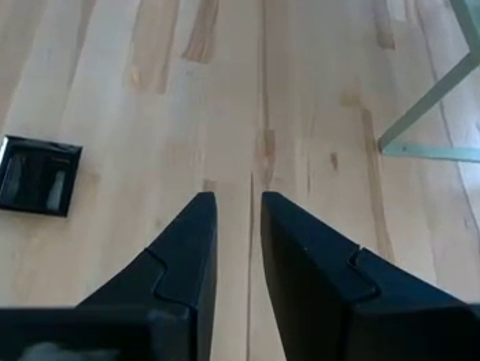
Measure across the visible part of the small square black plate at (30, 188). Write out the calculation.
Real span ≈ 6.0 cm
Opposite edges: (27, 212), (38, 140)
Span in pixels = √((38 − 27)² + (212 − 140)²) = 73 px
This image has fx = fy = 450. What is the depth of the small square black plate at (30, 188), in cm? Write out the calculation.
Distance from the camera = focal length × real span ÷ span in pixels = 450 × 6.0 ÷ 73 = 37.0 cm
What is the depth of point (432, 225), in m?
0.423
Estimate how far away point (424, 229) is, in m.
0.419
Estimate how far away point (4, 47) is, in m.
0.416
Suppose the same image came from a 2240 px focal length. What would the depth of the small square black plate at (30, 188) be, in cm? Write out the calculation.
Distance from the camera = focal length × real span ÷ span in pixels = 2240 × 6.0 ÷ 73 = 184.1 cm
